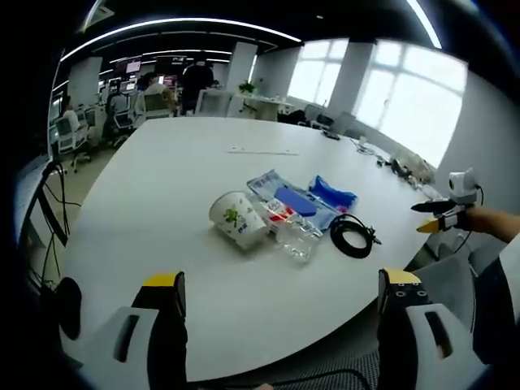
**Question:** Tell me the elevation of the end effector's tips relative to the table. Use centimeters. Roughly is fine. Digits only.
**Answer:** 12

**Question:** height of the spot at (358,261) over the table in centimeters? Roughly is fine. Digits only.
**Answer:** 0

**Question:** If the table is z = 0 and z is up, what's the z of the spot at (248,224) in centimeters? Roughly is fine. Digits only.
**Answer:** 5

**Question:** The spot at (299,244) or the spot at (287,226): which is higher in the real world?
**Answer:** spot at (287,226)

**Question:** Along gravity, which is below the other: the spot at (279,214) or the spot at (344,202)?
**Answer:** spot at (344,202)

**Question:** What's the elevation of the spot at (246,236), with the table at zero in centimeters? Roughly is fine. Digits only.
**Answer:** 4

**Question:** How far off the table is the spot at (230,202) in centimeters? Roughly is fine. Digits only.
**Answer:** 6

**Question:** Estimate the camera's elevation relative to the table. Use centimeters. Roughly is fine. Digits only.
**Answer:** 24

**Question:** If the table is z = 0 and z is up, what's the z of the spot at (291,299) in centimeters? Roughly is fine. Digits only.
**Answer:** 0

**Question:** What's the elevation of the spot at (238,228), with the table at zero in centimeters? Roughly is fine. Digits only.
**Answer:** 5

